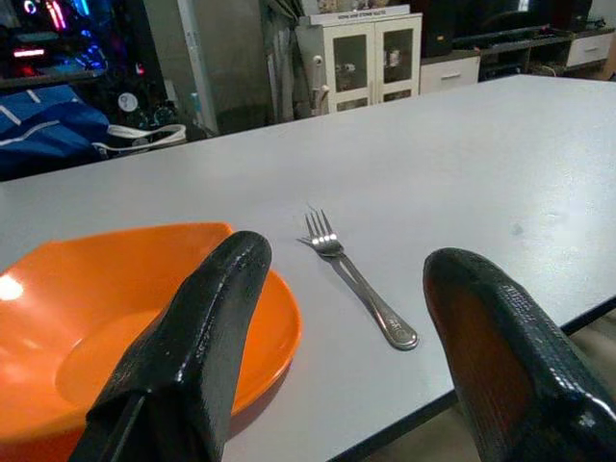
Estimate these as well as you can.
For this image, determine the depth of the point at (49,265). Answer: Somewhere near 29 centimeters.
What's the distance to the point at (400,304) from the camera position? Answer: I'd say 30 centimeters.
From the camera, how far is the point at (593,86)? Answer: 91 centimeters.
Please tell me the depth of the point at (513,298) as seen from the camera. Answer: That's 7 centimeters.
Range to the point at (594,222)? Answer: Around 37 centimeters.
